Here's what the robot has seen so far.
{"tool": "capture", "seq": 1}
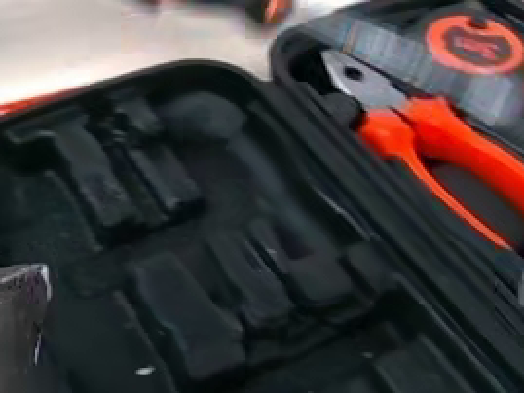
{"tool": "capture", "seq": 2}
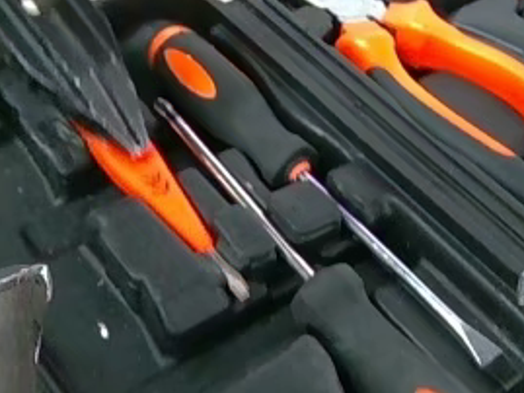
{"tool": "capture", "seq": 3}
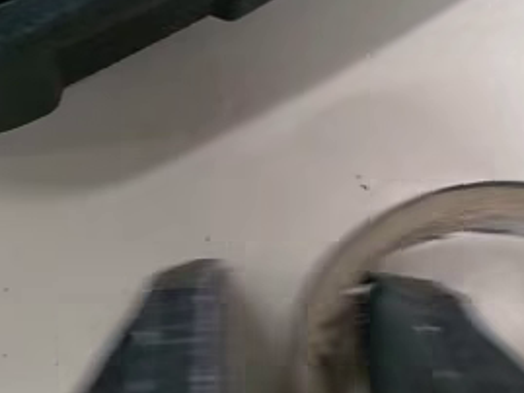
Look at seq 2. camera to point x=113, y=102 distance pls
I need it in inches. 9.7 in.
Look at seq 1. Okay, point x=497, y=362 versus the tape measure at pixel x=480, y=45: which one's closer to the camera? Point x=497, y=362.
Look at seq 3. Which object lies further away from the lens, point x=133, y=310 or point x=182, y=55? Point x=182, y=55.
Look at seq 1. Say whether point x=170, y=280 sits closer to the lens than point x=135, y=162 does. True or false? True.
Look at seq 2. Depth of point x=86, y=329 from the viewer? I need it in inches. 8.9 in.
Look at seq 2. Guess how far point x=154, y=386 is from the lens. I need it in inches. 8.4 in.
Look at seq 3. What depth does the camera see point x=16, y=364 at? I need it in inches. 4.1 in.
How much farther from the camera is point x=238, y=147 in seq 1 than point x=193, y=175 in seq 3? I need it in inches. 7.9 in.
